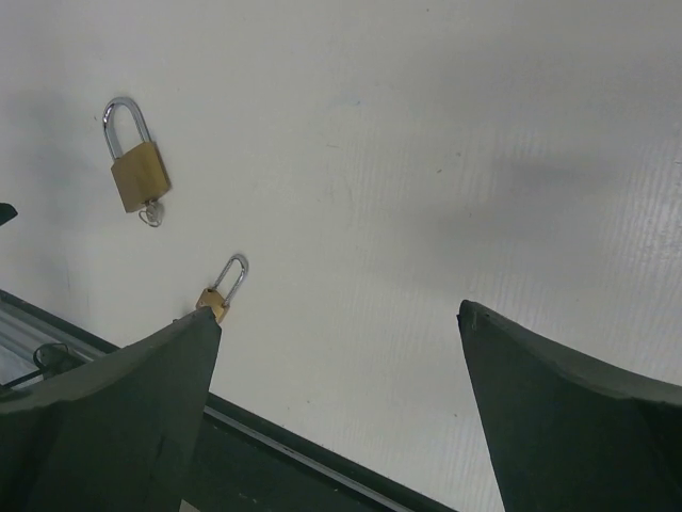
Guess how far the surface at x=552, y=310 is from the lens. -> 0.261 m
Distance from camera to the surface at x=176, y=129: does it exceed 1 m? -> nope
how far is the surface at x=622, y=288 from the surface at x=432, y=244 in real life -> 0.116 m
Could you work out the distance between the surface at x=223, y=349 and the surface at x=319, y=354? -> 0.117 m
